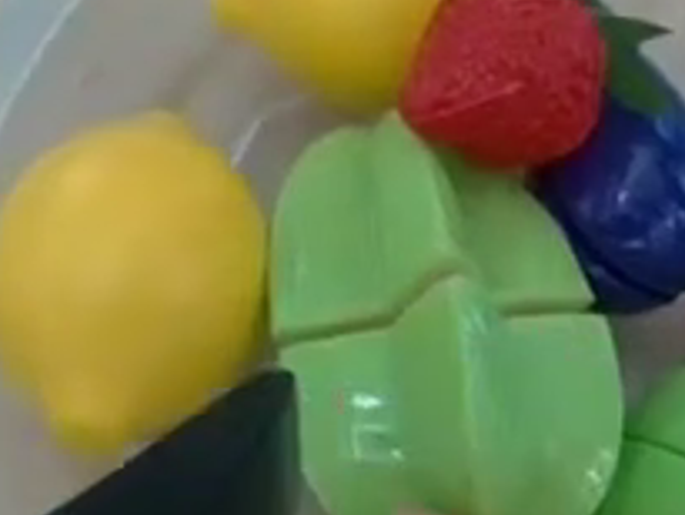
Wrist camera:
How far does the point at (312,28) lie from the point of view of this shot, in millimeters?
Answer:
192 millimeters
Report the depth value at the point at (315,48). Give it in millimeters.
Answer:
193 millimeters
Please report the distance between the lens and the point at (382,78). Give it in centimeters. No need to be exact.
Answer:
19 centimeters
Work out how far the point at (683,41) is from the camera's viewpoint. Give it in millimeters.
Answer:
248 millimeters
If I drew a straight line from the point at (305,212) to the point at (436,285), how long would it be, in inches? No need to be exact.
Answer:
1 inch
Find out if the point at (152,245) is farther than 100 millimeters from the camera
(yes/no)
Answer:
yes
